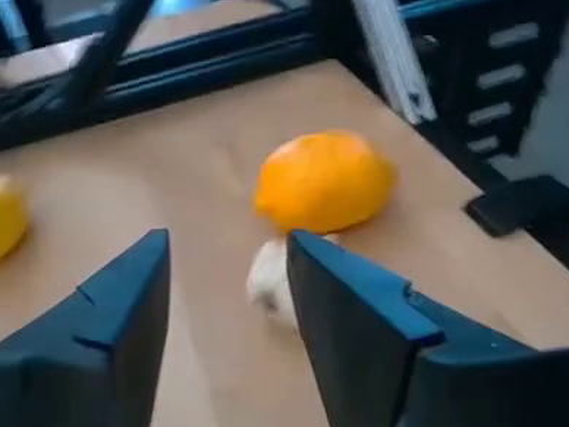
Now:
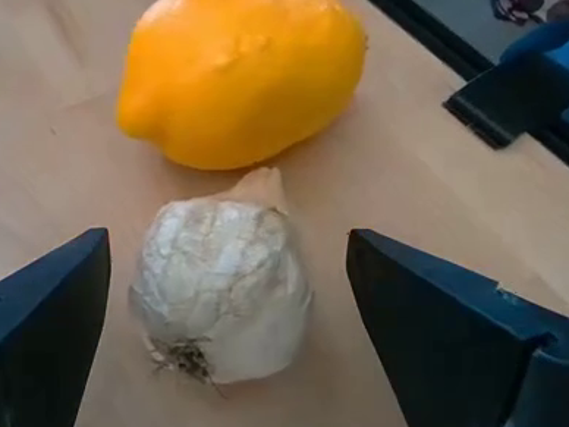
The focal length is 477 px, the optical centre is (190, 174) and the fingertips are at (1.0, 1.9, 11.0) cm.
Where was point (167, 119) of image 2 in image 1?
[275, 206]
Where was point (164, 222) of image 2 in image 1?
[264, 248]
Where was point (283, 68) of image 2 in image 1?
[333, 183]
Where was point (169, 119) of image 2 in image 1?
[275, 206]
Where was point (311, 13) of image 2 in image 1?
[351, 156]
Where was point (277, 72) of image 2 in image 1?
[330, 184]
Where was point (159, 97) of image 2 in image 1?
[271, 195]
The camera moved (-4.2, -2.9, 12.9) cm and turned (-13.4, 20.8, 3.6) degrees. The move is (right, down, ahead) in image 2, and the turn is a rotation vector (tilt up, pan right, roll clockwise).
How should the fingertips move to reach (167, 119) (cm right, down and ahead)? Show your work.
Match in image 1: (275, 206)
Lens distortion: small
With the camera's turn undone = (275, 206) rotated by (13.4, -20.8, -3.6) degrees = (97, 92)
Parallax in x = 97 - 167 = -70 px
Pixels from centre = 97 - 190 = -93 px
Depth = (focal length * move right - pixels from centre * move ahead) / parallax = (477 * (-4.2) - (-93) * 12.9) / (-70) = (-2003.4 - (-1199.7)) / (-70) = -803.7 / (-70) = 11.5 cm
Right of the camera = (x - centre x) * depth / focal length = (167 - 190) * 11.5 / 477 = -0.6 cm
Down from the camera = (y - centre y) * depth / focal length = (119 - 174) * 11.5 / 477 = -1.3 cm
From the fingertips = (right, down, depth) - fingertips = (-0.6, -1.3, 11.5) - (1.0, 1.9, 11.0) = (-1.6, -3.2, 0.5) cm
If I closed now, would that point be between the fingertips? no
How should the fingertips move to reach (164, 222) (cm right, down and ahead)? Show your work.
Match in image 1: (264, 248)
Lens distortion: small
With the camera's turn undone = (264, 248) rotated by (13.4, -20.8, -3.6) degrees = (89, 136)
Parallax in y = 136 - 222 = -86 px
Pixels from centre = 136 - 174 = -38 px
Depth = (focal length * move down - pixels from centre * move ahead) / parallax = (477 * (-2.9) - (-38) * 12.9) / (-86) = (-1383.3 - (-490.2)) / (-86) = -893.1 / (-86) = 10.4 cm
Right of the camera = (x - centre x) * depth / focal length = (164 - 190) * 10.4 / 477 = -0.6 cm
Down from the camera = (y - centre y) * depth / focal length = (222 - 174) * 10.4 / 477 = 1.0 cm
From the fingertips = (right, down, depth) - fingertips = (-0.6, 1.0, 10.4) - (1.0, 1.9, 11.0) = (-1.6, -0.9, -0.6) cm
If I closed now, would that point be between the fingertips? maybe
